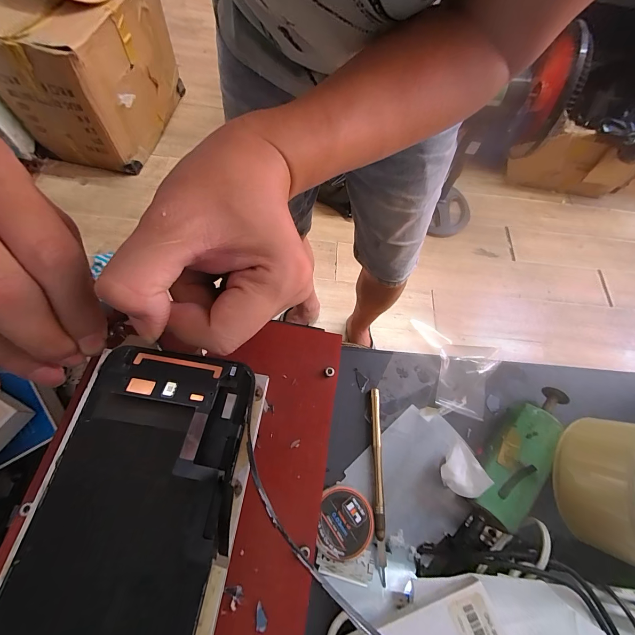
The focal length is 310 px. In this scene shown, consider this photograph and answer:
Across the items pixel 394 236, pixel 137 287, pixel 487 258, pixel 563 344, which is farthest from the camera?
pixel 487 258

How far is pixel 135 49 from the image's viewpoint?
116.3cm

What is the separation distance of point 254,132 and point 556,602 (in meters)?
0.335

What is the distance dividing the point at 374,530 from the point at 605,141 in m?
1.808

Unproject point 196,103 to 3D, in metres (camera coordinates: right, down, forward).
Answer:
(-0.675, -1.196, 1.711)

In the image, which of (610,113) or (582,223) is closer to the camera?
(610,113)

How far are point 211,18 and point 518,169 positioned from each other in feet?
6.276

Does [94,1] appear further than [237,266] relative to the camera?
Yes

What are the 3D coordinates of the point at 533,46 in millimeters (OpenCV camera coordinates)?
(166, -208, 235)

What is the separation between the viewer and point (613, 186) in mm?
1475

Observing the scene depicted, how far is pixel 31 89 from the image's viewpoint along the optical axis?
3.544ft

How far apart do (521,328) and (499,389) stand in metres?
1.122

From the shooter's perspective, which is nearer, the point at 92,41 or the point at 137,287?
the point at 137,287

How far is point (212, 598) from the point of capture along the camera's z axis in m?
0.114

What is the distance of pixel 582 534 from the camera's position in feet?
0.763

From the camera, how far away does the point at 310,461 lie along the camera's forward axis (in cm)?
18.4

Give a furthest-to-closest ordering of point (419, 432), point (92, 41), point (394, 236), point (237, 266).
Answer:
point (92, 41), point (394, 236), point (419, 432), point (237, 266)

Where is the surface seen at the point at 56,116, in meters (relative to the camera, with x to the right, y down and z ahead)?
(-0.972, -0.749, 1.143)

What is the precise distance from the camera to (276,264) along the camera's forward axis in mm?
143

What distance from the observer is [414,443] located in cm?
26.4

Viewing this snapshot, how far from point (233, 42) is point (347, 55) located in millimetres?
211

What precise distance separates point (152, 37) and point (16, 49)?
48.9 centimetres

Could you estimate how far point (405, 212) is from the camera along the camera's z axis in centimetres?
53.0
